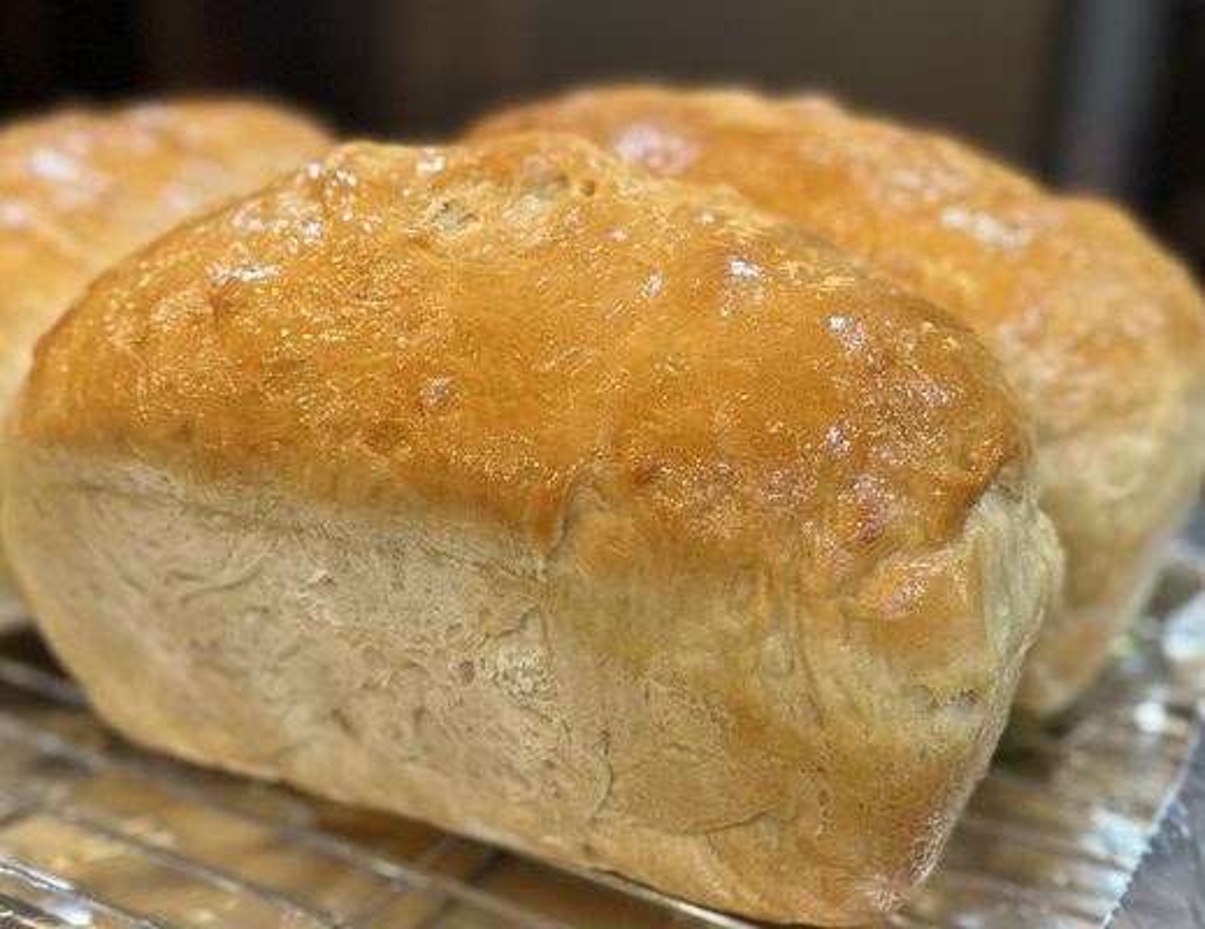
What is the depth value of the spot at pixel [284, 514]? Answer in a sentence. It's 48.5 cm away.
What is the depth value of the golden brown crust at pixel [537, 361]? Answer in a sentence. It's 47.0 cm away.
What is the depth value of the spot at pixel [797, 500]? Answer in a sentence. It's 44.6 cm away.
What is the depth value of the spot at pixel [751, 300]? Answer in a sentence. It's 47.3 cm away.
